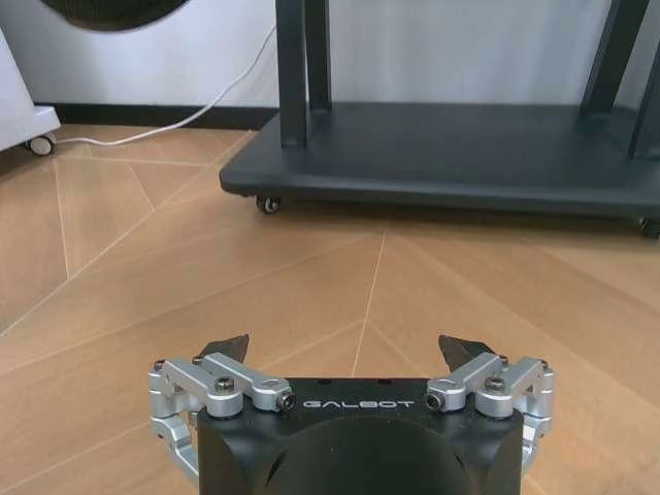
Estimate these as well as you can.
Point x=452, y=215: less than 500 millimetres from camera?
no
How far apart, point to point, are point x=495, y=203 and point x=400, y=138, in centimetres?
23.4 centimetres
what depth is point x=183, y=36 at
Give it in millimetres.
956 millimetres
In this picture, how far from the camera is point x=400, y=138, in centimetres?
69.3 centimetres
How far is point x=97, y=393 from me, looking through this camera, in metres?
0.384 metres
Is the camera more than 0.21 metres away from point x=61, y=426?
yes
